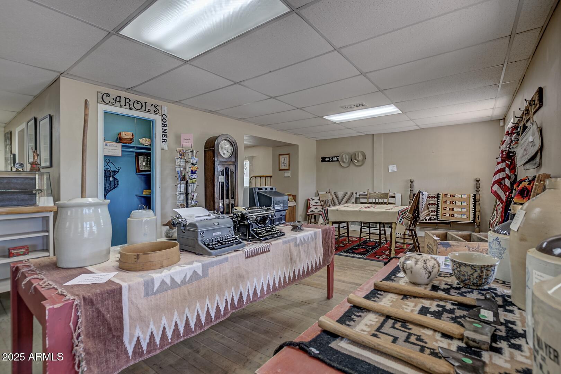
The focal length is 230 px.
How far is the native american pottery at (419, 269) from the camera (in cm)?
112.0
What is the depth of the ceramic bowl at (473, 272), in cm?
91.5
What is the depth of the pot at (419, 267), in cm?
112.0
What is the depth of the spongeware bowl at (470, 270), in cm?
91.5
